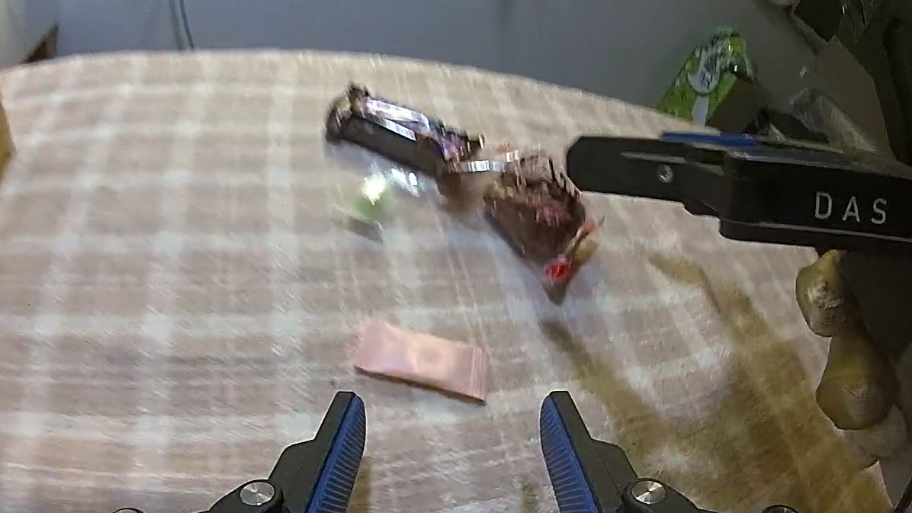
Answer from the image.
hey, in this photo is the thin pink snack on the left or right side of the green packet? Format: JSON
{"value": "left"}
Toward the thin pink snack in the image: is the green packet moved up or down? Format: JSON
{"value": "down"}
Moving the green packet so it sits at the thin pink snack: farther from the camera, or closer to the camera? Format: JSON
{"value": "closer"}
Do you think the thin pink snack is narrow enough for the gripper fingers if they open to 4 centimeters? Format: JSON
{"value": true}
